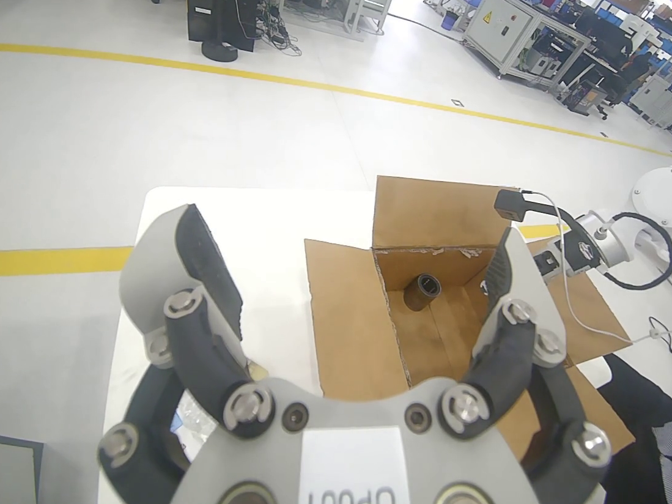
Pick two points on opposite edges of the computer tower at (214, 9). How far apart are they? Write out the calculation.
Real span ≈ 46.5 cm
Endpoints: (188, 4), (256, 17)
Span in the image = √((256 − 188)² + (17 − 4)²) = 69 px
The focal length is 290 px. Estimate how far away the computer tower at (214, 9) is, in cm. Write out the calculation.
Depth = focal length × real span ÷ span in the image = 290 × 46.5 ÷ 69 = 195.4 cm
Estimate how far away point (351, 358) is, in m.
0.328
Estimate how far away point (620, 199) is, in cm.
298.8
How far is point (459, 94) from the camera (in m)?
3.211
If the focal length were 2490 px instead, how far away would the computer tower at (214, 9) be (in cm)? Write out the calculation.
Depth = focal length × real span ÷ span in the image = 2490 × 46.5 ÷ 69 = 1678.0 cm
